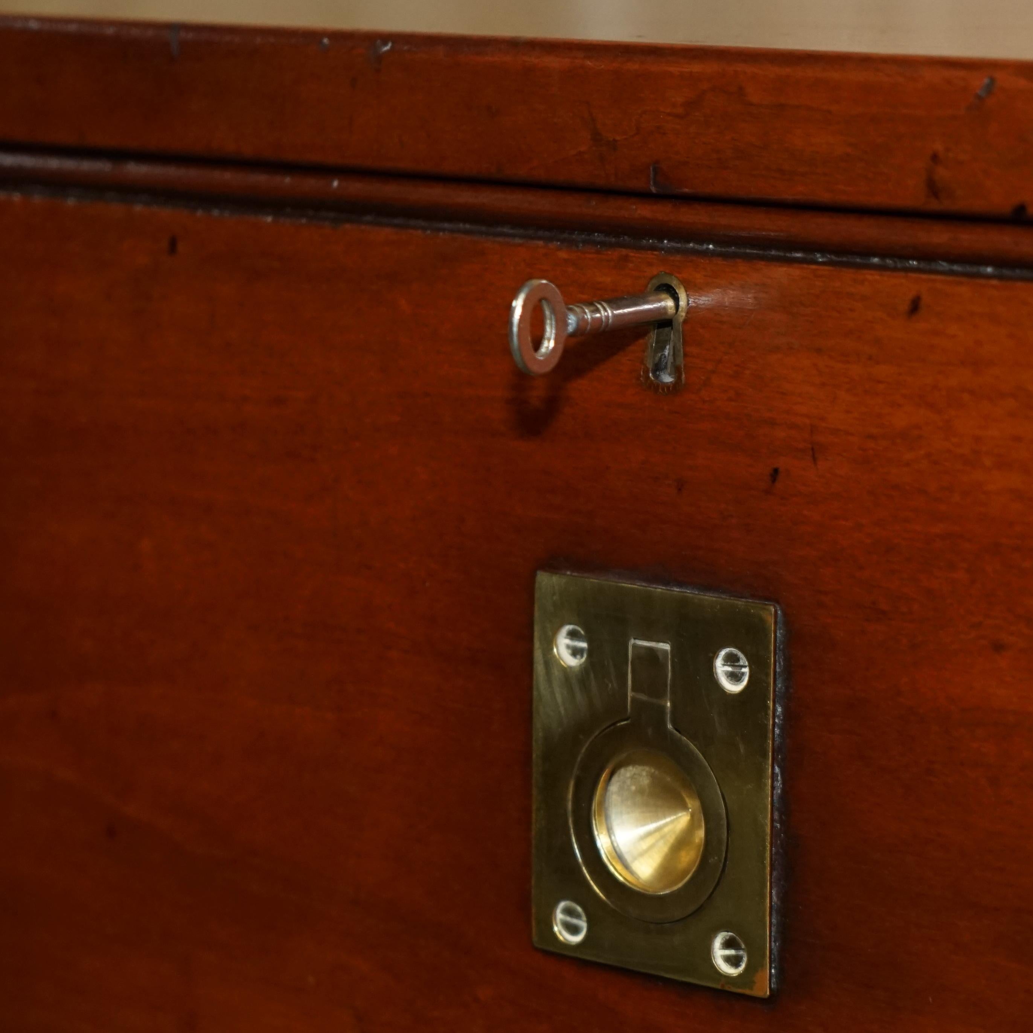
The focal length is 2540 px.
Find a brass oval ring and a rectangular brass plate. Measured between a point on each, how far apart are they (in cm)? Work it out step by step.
Brass oval ring: at (590, 843), depth ≈ 49.3 cm
Rectangular brass plate: at (668, 714), depth ≈ 47.9 cm
Gap in the image plane ≈ 3.0 cm
Depth gap = 49.3 - 47.9 = 1.4 cm
Straight-line distance = √(gap in the image plane² + depth gap²) = √(3.0² + 1.4²) = 3.3 cm
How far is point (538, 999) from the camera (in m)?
0.51
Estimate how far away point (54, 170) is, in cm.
52.2
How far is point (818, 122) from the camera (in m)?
0.44
